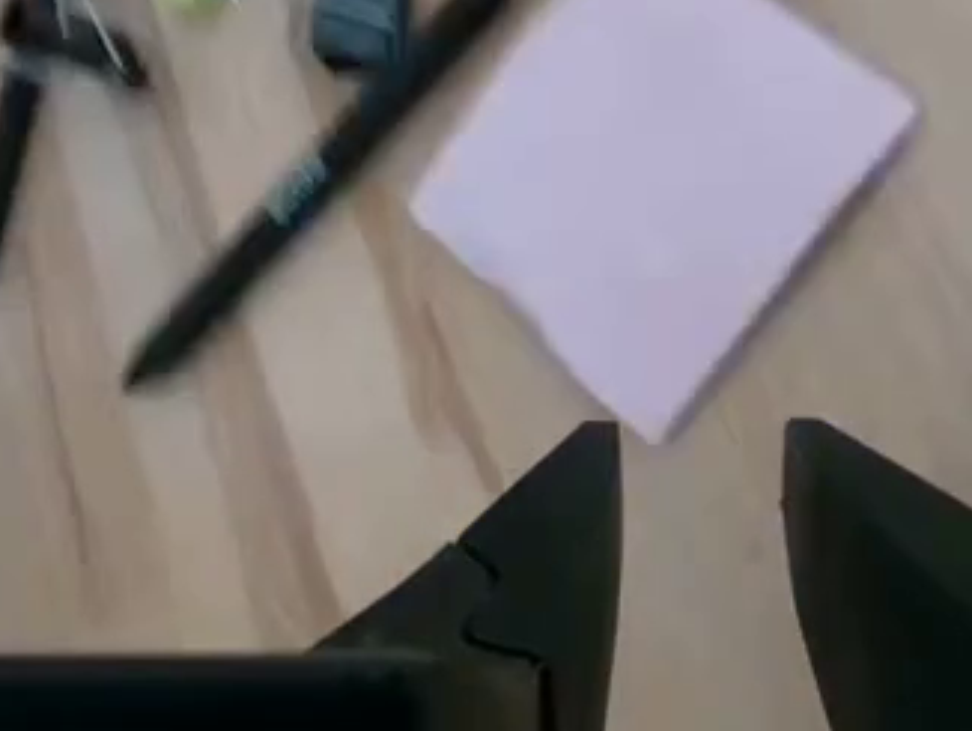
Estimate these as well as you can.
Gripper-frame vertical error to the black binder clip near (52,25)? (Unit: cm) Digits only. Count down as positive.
-3.2

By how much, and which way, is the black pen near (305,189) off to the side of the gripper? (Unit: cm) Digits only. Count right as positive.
-7.8

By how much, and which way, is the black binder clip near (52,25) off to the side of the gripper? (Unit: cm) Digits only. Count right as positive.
-16.5

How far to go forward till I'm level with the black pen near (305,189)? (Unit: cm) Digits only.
11.6

